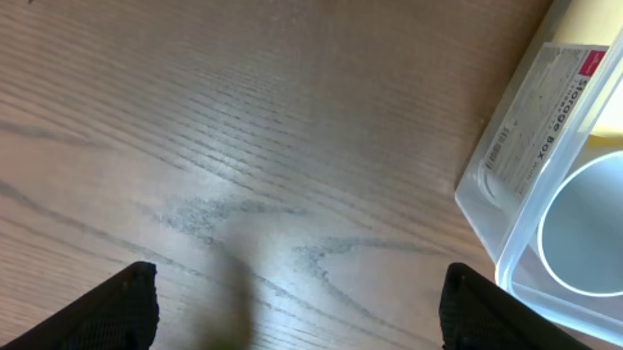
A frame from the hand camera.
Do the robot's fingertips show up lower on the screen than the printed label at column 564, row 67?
Yes.

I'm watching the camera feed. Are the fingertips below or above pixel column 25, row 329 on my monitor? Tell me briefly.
The fingertips appear above pixel column 25, row 329 in the picture.

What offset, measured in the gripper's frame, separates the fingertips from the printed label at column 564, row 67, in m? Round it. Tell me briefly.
0.14 m right, 0.01 m up and 0.13 m forward.

